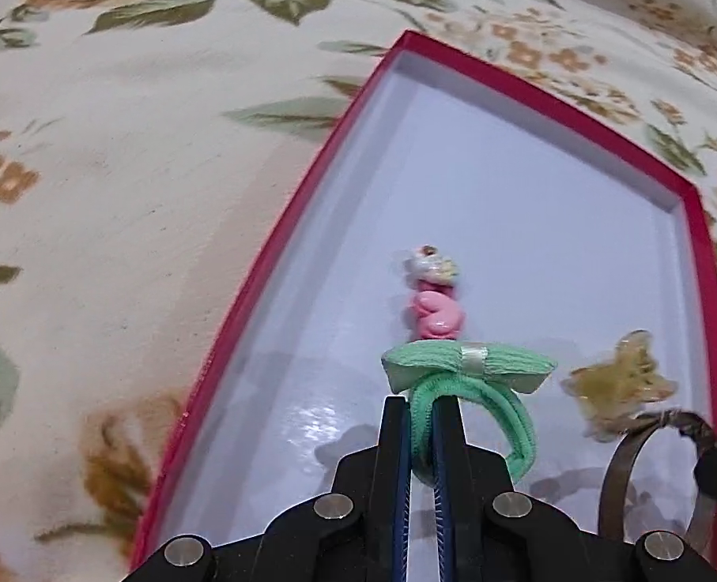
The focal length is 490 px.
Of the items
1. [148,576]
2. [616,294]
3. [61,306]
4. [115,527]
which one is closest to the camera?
[148,576]

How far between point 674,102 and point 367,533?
490 mm

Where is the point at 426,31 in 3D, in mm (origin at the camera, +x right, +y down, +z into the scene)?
(49, -204, 348)

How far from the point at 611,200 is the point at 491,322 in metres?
0.139

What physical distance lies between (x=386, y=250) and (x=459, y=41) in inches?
9.22

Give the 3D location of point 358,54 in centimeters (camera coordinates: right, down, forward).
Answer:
(-0.3, -16.0, 30.9)

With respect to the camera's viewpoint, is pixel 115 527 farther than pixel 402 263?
No

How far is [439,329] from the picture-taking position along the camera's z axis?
185mm

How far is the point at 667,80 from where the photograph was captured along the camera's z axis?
0.399 meters

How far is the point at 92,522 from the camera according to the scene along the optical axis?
148mm

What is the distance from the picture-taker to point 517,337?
20.8cm

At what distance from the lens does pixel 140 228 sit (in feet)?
0.687

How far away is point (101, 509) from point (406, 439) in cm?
12.7

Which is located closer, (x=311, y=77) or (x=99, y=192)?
(x=99, y=192)

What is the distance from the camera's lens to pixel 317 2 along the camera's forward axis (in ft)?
1.119

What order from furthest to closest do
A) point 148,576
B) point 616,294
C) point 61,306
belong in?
1. point 616,294
2. point 61,306
3. point 148,576

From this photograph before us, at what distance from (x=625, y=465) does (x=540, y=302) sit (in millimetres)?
96

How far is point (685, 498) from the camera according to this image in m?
0.178

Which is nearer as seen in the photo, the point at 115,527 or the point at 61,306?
the point at 115,527

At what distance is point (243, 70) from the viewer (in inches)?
10.92

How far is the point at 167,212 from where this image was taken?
21.6cm

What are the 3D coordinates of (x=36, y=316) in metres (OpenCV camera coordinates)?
(-0.141, 0.011, 0.182)

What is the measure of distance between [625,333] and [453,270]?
0.102 metres
